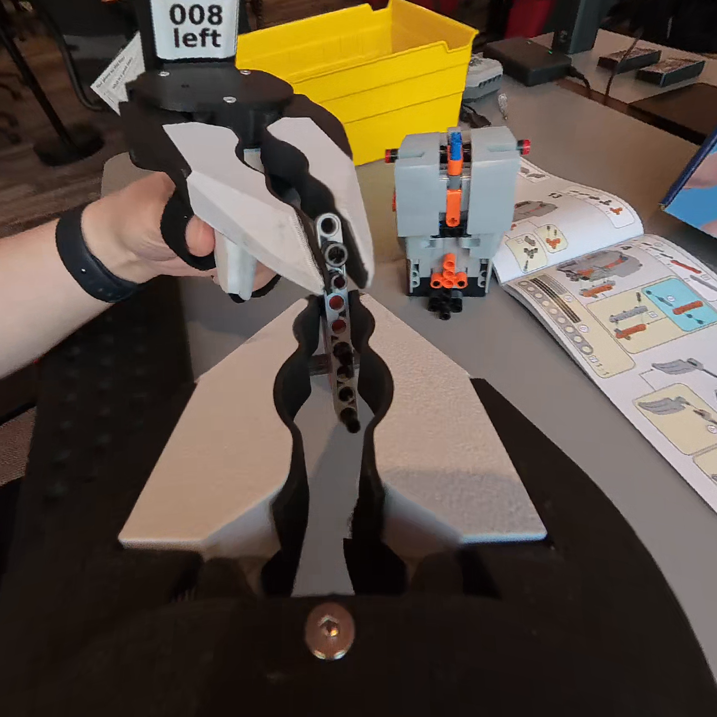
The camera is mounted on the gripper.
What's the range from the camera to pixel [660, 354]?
10.4 inches.
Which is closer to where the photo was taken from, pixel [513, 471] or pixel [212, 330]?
Pixel [513, 471].
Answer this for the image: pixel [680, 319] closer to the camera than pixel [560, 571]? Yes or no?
No.
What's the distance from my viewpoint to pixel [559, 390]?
10.3 inches.
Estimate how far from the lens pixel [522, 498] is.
2.9 inches.
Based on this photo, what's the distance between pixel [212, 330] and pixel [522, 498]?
11.3 inches.
